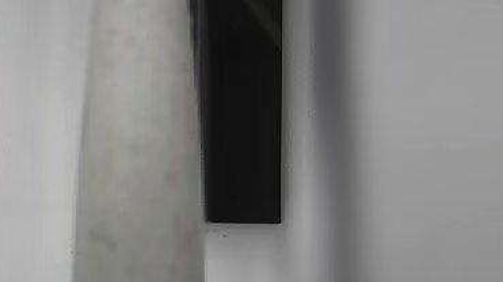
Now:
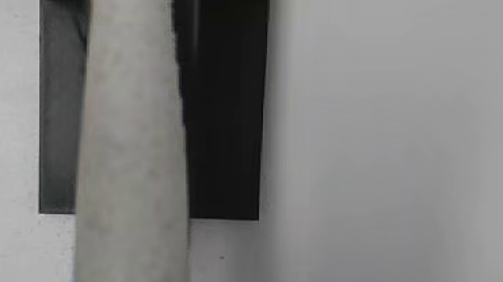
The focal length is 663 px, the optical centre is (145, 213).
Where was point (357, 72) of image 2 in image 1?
[357, 103]
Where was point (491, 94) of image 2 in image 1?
[471, 116]
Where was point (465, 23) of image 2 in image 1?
[444, 61]
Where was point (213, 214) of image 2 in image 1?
[244, 220]
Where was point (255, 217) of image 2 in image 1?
[278, 221]
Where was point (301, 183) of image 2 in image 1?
[316, 193]
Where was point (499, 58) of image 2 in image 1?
[475, 87]
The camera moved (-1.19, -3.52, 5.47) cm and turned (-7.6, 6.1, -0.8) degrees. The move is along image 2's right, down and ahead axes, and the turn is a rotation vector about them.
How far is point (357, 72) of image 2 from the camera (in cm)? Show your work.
Same point in image 1: (357, 103)
Lens distortion: small
Corrected for the turn = (357, 103) rotated by (7.6, -6.1, 0.8) degrees = (289, 17)
Shift in x = 289 - 357 = -68 px
Pixels from centre = 289 - 145 = 144 px
Depth = (focal length × move right - pixels from centre × move ahead) / shift = (663 × (-1.19) - 144 × 5.47) / (-68) = (-788.97 - 787.68) / (-68) = -1576.65 / (-68) = 23.2 cm
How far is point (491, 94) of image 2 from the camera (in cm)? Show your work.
Same point in image 1: (471, 116)
Lens distortion: small
Corrected for the turn = (471, 116) rotated by (7.6, -6.1, 0.8) degrees = (397, 34)
Shift in x = 397 - 491 = -94 px
Pixels from centre = 397 - 145 = 252 px
Depth = (focal length × move right - pixels from centre × move ahead) / shift = (663 × (-1.19) - 252 × 5.47) / (-94) = (-788.97 - 1378.44) / (-94) = -2167.41 / (-94) = 23.1 cm
